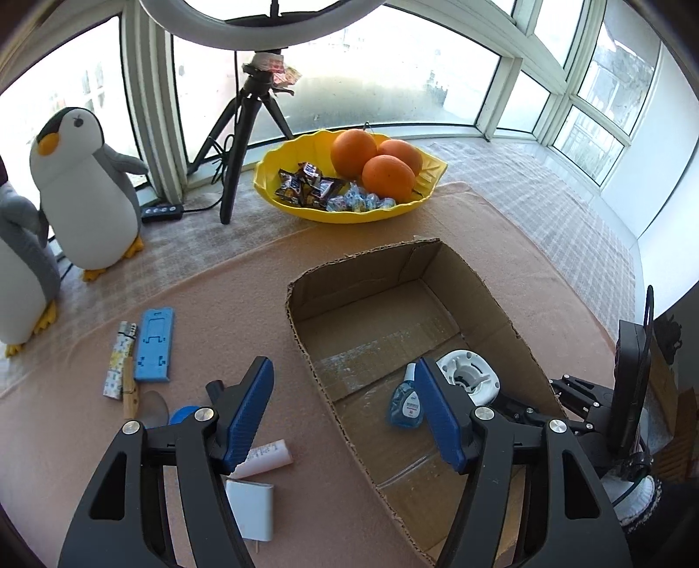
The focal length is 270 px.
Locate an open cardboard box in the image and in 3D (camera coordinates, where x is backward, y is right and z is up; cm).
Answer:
[393, 271], at (-26.2, 4.8, 1.9)

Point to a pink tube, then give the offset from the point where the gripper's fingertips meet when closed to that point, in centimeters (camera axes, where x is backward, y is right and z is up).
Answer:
[267,459], offset (-3.2, -5.6, -8.7)

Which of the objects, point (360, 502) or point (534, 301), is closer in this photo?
point (360, 502)

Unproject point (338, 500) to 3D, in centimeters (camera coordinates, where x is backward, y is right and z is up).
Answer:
(-16.5, -0.4, -16.4)

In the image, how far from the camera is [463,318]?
25.5cm

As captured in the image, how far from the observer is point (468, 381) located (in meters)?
0.20

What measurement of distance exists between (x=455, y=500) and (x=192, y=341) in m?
0.28

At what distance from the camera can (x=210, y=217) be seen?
0.32 meters

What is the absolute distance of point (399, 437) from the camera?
0.639 feet

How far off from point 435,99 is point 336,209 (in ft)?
1.65

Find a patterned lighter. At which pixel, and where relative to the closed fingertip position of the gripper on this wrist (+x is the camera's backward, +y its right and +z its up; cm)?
(117, 365), offset (-5.1, -21.6, -3.6)

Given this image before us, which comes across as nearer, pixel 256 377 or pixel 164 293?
pixel 256 377

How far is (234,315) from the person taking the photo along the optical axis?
0.24 metres

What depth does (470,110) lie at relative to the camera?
62.5 cm

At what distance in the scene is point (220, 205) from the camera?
304mm

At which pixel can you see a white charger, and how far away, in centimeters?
[254,509], 13.5 centimeters

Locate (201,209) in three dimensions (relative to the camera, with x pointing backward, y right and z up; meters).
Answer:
(-0.323, -0.197, 0.113)

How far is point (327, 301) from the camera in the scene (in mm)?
247

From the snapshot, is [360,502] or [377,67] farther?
[377,67]

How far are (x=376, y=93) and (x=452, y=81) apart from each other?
0.27m

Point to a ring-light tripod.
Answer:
(245,131)

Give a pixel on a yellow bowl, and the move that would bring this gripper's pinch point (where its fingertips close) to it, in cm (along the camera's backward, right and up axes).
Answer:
[306, 210], offset (-13.8, -3.9, 11.8)

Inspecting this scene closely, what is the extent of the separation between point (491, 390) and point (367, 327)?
0.12 metres
